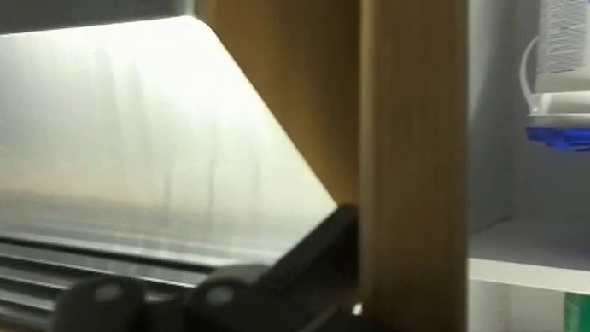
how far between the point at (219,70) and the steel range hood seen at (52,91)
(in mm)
About 157 mm
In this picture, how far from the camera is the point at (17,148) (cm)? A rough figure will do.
About 57 cm
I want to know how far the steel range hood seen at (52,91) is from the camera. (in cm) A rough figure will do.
About 46 cm
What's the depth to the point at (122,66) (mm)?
About 404 mm
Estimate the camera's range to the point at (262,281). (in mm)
About 115 mm
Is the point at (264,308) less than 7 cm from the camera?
No
